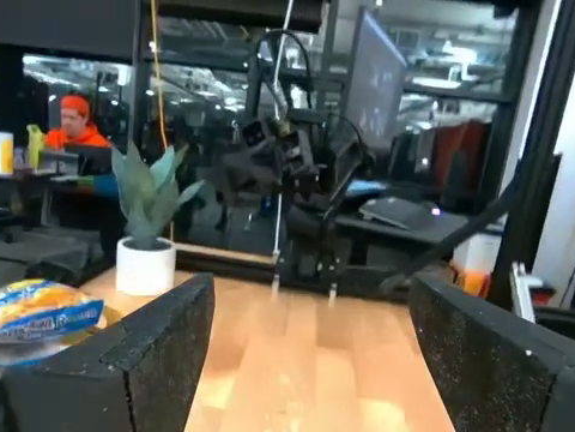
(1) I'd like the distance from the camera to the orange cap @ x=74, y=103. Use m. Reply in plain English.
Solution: It's about 2.79 m away.
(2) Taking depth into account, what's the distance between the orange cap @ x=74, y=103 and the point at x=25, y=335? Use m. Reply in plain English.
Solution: Estimated: 2.99 m.
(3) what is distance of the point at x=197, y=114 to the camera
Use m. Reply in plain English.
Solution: I'd estimate 3.28 m.
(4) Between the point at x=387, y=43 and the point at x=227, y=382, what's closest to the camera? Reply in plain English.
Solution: the point at x=227, y=382
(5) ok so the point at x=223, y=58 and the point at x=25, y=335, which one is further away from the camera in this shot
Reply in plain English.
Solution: The more distant is the point at x=223, y=58.
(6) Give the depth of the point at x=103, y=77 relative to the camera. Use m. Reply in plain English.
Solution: I'd say 3.07 m.
